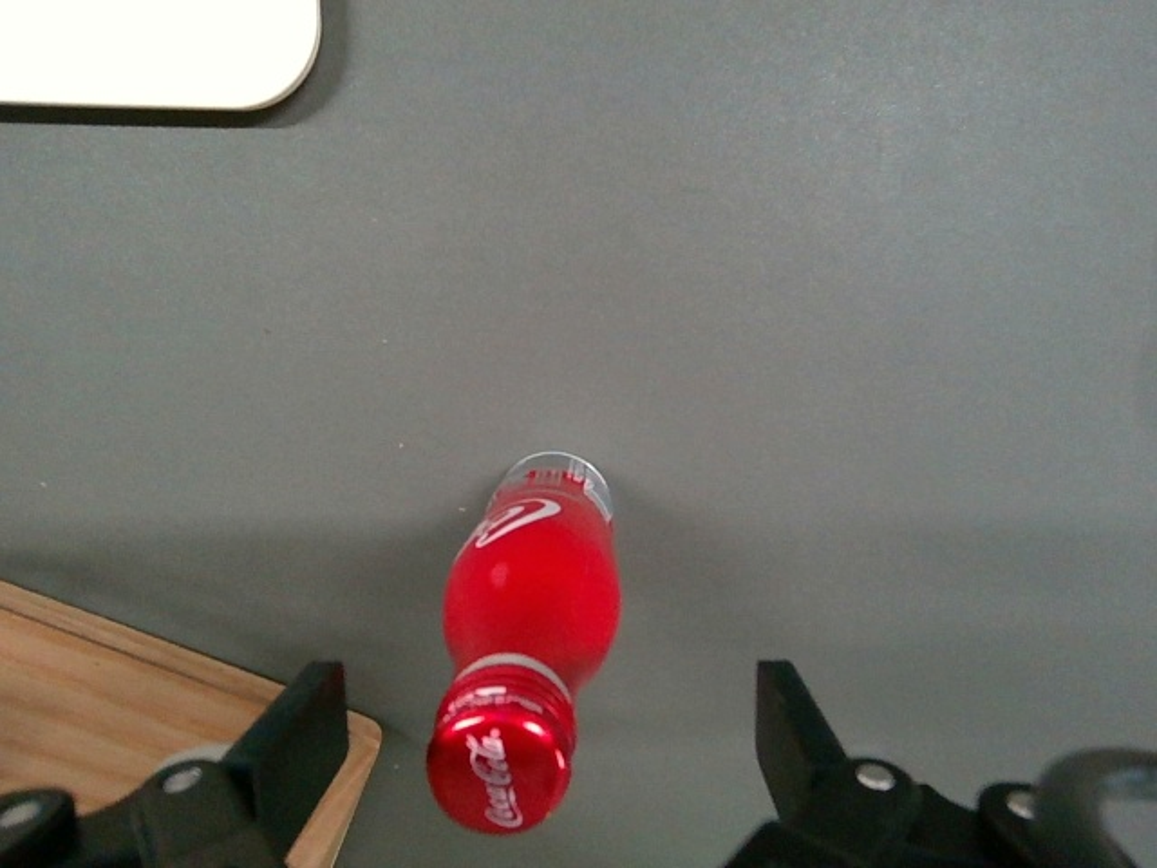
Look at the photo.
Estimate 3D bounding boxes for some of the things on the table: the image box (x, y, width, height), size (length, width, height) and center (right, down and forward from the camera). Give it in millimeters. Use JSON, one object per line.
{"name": "red Coca-Cola bottle", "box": [427, 452, 193, 382], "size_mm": [47, 38, 186], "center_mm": [-12, 41, 219]}

